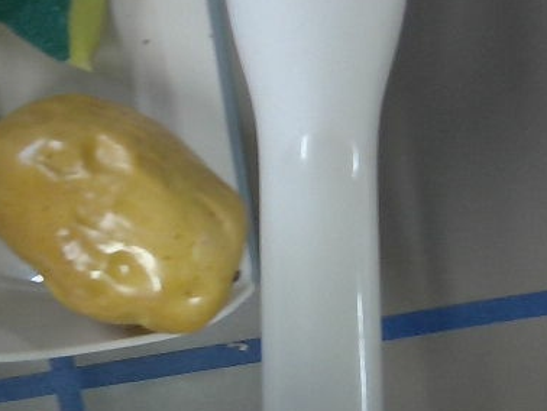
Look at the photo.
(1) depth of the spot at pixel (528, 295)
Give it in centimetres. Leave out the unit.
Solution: 25.8
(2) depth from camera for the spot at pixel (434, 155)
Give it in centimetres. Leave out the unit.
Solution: 24.9
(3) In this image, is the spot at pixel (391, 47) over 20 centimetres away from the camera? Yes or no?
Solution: No.
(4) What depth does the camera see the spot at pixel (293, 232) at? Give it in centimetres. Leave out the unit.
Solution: 12.8
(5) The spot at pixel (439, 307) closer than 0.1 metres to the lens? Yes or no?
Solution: No.
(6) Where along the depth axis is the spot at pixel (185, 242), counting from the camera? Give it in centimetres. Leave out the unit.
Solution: 19.3
